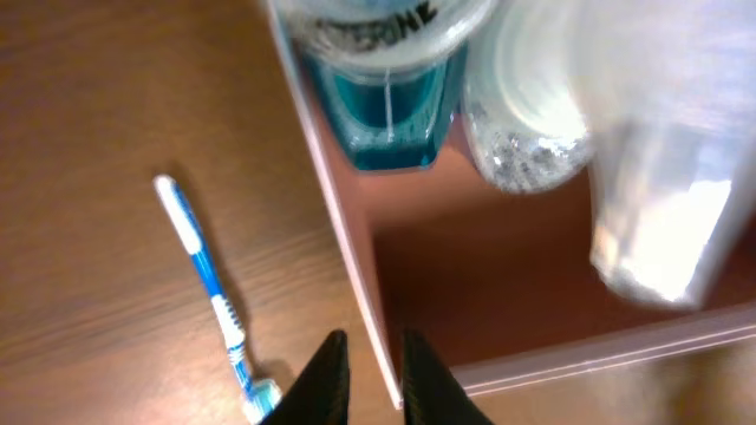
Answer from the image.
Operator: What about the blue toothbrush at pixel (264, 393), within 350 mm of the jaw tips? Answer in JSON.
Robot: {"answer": true}
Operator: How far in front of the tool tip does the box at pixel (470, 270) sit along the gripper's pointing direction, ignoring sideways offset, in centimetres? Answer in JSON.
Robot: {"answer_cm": 13.1}
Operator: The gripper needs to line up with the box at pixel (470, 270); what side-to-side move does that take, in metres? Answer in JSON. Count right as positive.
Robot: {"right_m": 0.058}
